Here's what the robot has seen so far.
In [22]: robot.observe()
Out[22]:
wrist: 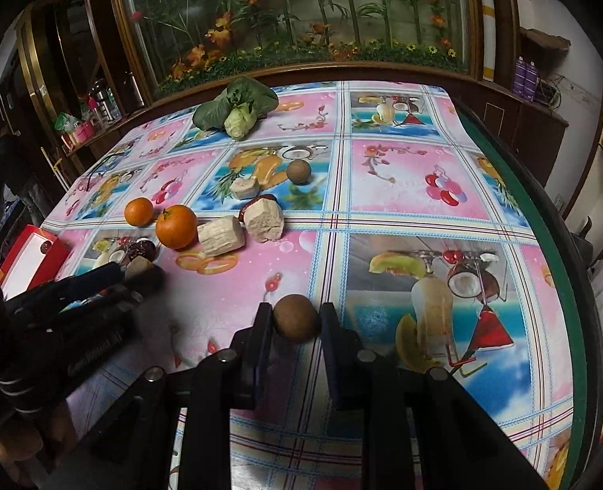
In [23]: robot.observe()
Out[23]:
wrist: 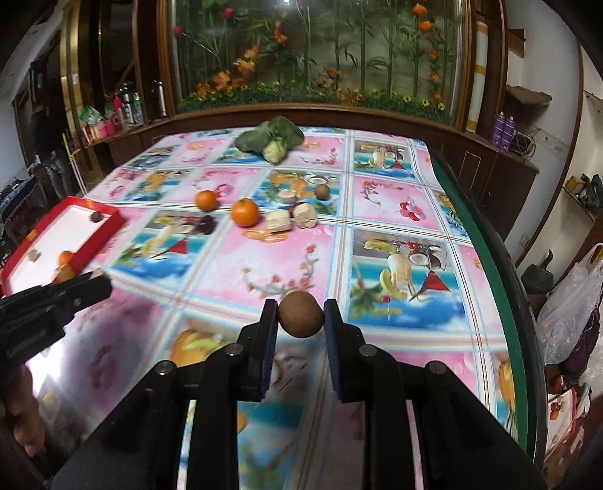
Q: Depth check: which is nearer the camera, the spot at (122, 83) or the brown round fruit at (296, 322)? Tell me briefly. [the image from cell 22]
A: It's the brown round fruit at (296, 322).
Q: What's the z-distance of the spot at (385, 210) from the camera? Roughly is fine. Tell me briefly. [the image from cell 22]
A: Maybe 0.18 meters.
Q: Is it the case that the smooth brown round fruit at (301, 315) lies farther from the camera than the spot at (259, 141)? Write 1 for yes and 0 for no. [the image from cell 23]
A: 0
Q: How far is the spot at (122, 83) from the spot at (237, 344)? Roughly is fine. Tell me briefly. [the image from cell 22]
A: Estimated: 1.78 meters.
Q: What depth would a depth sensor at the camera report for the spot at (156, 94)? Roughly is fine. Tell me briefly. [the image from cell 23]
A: Its depth is about 1.14 meters.
